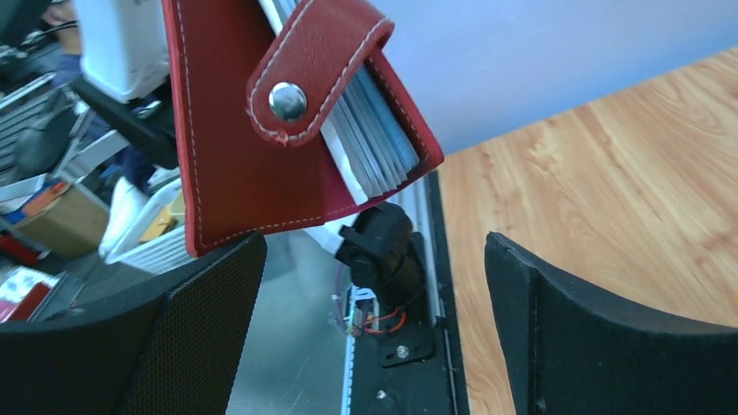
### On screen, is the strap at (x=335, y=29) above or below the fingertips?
above

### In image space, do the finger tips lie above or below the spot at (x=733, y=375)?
above

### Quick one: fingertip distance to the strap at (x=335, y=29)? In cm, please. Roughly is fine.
8 cm

